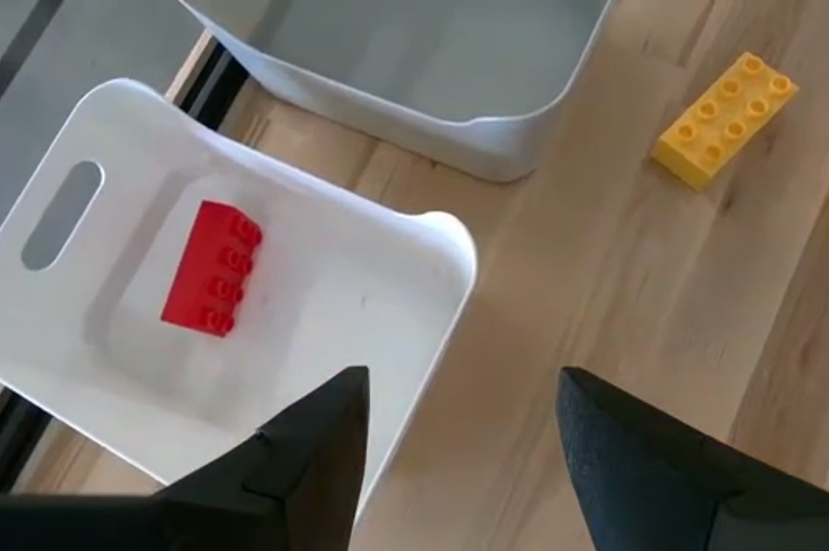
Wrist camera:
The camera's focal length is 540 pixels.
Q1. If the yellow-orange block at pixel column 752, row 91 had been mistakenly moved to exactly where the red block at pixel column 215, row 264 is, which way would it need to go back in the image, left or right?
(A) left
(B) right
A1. B

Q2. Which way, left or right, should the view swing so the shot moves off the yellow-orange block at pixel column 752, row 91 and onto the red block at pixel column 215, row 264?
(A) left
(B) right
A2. A

